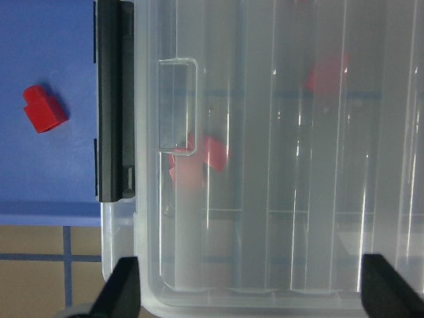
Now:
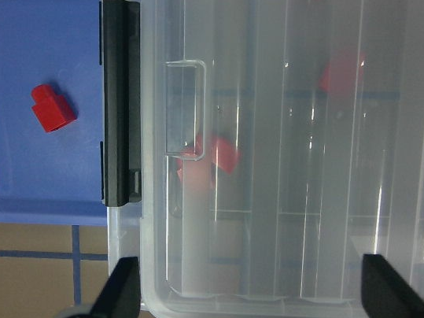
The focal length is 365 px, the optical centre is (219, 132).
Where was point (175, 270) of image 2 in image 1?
[167, 266]
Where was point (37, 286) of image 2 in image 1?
[27, 287]
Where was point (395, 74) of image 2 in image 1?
[378, 74]
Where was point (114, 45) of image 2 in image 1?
[108, 45]
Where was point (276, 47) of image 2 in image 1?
[265, 48]
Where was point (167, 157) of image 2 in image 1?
[160, 153]
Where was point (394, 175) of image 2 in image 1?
[378, 171]
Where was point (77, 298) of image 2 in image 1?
[68, 300]
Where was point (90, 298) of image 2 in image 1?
[82, 300]
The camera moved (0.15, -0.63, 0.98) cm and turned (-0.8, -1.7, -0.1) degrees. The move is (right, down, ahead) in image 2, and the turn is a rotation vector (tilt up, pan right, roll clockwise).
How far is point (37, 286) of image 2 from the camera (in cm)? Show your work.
In image 1: (27, 287)
Lens distortion: small
Corrected for the turn = (27, 287) rotated by (0.8, 1.7, 0.1) degrees = (41, 278)
Shift in y = 278 - 286 = -8 px, too small to triangulate
Depth ≈ 53.0 cm
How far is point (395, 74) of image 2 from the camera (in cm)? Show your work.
In image 1: (378, 74)
Lens distortion: small
Corrected for the turn = (378, 74) rotated by (0.8, 1.7, 0.1) degrees = (392, 68)
Shift in y = 68 - 74 = -6 px, too small to triangulate
Depth ≈ 29.5 cm
